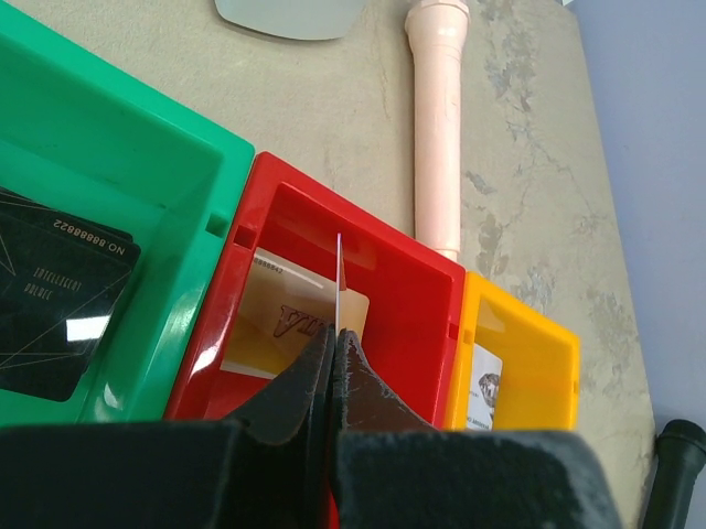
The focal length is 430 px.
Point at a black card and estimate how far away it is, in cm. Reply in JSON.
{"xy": [54, 297], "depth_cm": 15.2}
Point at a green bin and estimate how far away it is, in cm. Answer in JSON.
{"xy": [132, 154], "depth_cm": 16.1}
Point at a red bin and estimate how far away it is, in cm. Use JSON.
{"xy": [381, 237], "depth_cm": 18.9}
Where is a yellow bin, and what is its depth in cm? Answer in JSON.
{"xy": [530, 331], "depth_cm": 25.9}
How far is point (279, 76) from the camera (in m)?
0.266
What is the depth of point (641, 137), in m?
0.542
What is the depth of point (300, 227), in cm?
19.1
